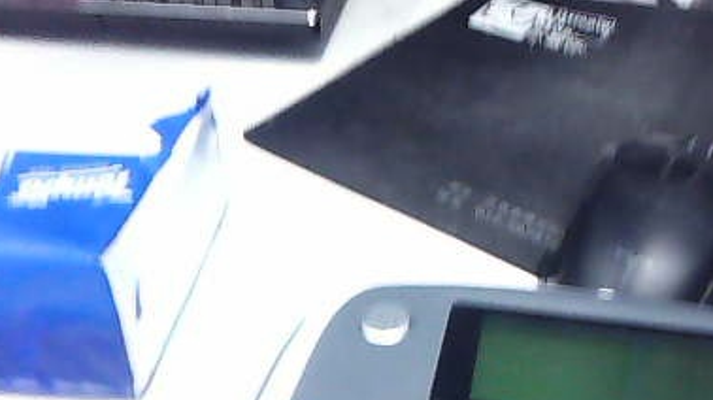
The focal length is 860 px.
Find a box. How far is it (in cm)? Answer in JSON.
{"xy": [46, 283], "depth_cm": 22.6}
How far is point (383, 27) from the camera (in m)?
0.455
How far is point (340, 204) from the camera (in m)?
0.334
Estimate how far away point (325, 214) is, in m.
0.330
